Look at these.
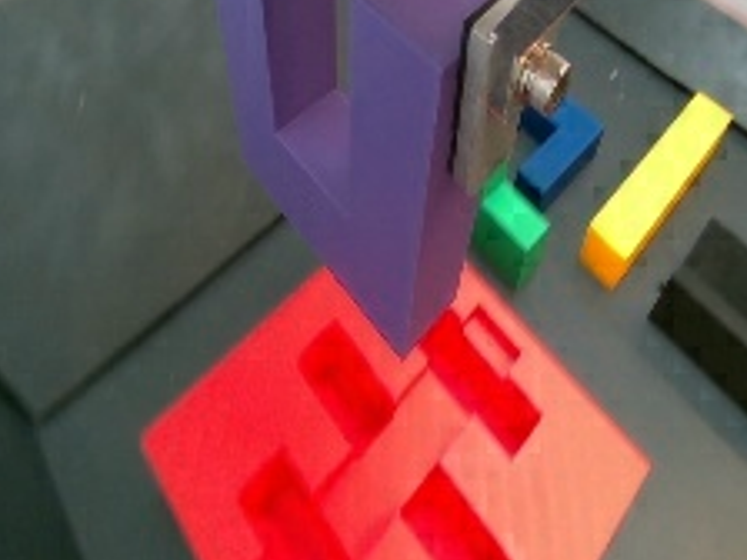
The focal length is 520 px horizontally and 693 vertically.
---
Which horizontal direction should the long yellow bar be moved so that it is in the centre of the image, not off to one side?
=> left
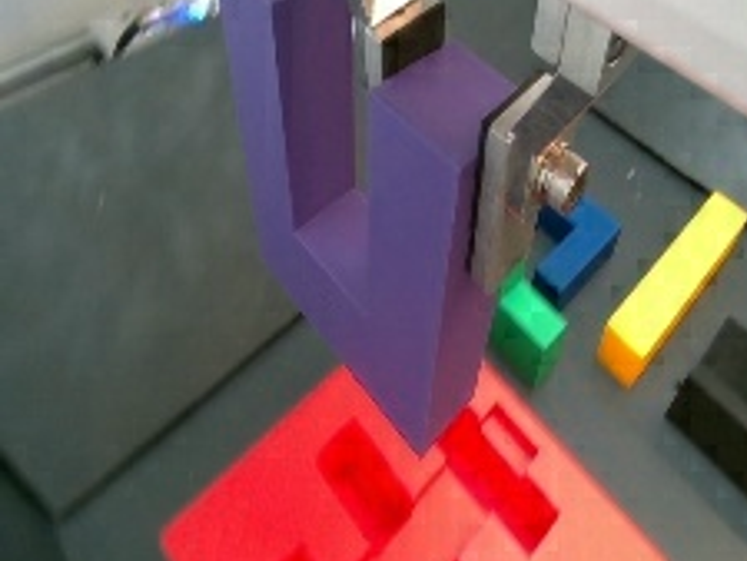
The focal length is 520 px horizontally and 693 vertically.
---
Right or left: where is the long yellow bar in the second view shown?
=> right
